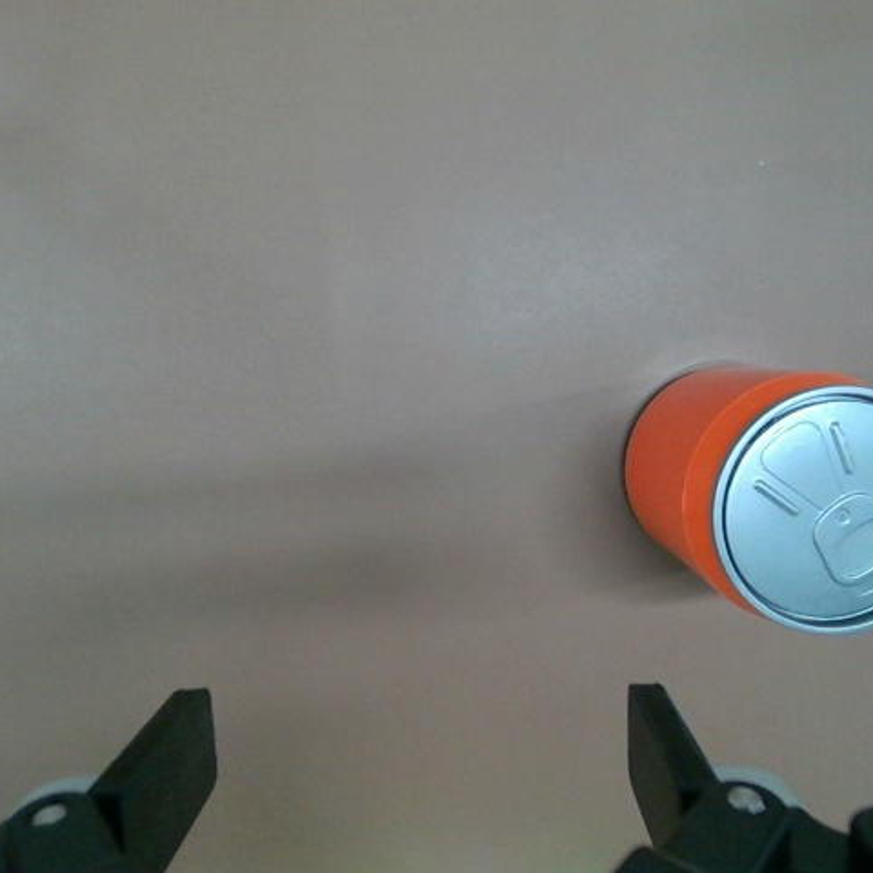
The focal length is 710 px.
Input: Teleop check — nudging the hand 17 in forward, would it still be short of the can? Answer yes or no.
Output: No
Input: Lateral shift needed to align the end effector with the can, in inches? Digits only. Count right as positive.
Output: 9.1
